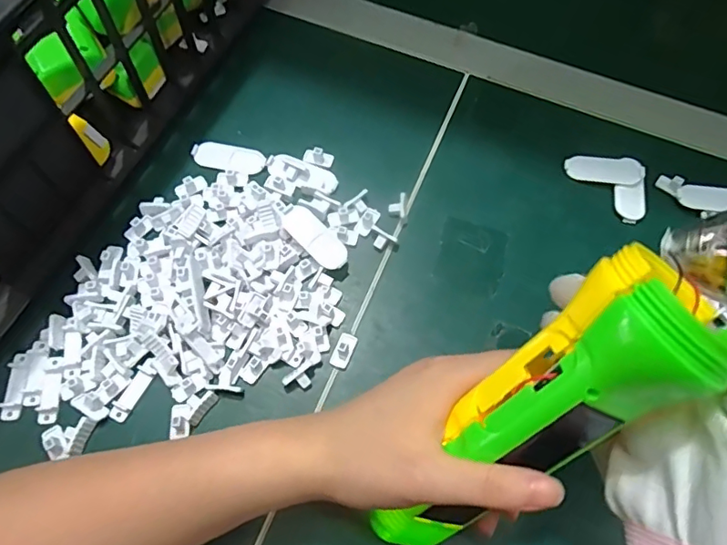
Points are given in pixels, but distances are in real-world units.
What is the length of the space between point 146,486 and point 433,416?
0.125m

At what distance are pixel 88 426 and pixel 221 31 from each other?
0.954 feet

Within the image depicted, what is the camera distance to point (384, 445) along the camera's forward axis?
21.0 centimetres

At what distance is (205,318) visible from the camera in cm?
30.0

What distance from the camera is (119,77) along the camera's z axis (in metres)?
0.336

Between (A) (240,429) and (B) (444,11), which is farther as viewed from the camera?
(B) (444,11)

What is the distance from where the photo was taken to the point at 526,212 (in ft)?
1.160

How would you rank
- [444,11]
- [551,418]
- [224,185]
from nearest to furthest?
[551,418], [224,185], [444,11]

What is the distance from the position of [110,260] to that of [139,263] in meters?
0.017

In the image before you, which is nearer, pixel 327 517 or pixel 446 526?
pixel 446 526

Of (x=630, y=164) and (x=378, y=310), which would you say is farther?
(x=630, y=164)

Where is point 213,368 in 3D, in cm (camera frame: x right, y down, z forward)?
(-8.5, 5.4, 29.7)

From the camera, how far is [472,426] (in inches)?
8.30

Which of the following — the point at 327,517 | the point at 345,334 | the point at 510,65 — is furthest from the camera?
the point at 510,65

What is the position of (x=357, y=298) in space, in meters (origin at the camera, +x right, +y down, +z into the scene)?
(-0.004, 0.016, 0.324)

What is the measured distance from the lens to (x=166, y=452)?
237mm

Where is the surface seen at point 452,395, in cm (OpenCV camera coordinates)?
(3.8, 5.2, 22.2)

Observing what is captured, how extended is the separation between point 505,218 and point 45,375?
0.970ft

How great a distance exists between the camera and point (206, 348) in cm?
29.8

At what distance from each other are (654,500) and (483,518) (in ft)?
0.238

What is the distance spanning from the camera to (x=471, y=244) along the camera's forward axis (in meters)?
0.342

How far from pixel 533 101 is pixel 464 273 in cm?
15.8

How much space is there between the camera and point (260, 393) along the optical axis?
0.300m
